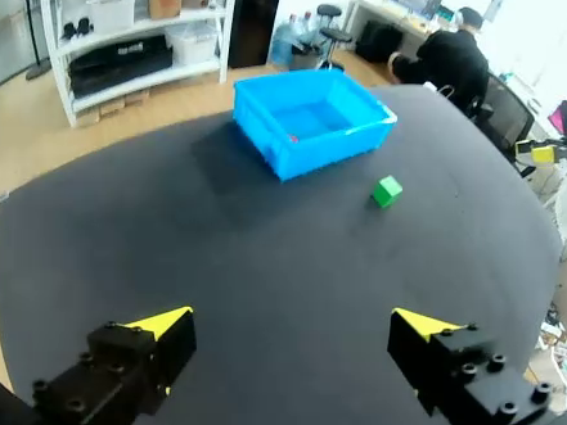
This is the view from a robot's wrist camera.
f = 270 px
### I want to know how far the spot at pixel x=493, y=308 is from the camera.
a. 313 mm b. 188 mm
a

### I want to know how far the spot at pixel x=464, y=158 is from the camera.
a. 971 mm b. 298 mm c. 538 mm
c

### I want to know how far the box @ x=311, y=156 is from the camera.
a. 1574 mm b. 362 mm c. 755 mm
b

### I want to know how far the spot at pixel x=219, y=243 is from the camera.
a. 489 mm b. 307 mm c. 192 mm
b

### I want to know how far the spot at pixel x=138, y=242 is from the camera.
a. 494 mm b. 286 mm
b

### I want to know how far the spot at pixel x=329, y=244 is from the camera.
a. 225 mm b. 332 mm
b

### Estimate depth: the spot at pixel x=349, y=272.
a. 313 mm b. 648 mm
a

